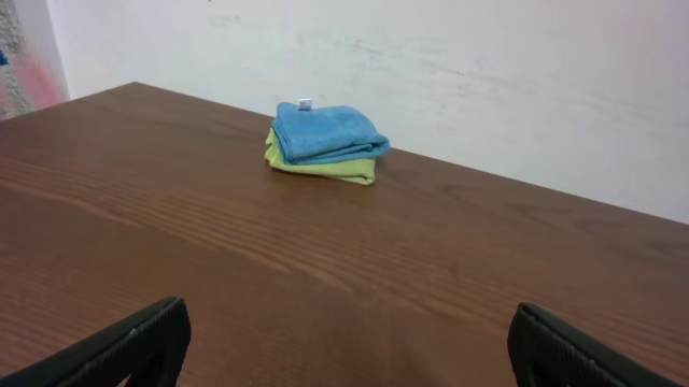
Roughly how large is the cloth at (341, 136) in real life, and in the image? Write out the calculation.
Real size ≈ 15.7 cm
Edge pixels: (276, 132), (388, 140)
Size in pixels = √((388 − 276)² + (140 − 132)²) = 112 px
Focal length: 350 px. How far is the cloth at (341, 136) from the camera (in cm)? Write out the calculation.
Distance = focal length × real size / size in pixels = 350 × 15.7 / 112 = 49.1 cm
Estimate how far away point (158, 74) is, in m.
0.707
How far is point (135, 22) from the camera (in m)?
0.667
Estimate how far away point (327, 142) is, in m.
0.476
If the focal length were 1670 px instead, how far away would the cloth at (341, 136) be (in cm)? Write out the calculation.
Distance = focal length × real size / size in pixels = 1670 × 15.7 / 112 = 234.1 cm
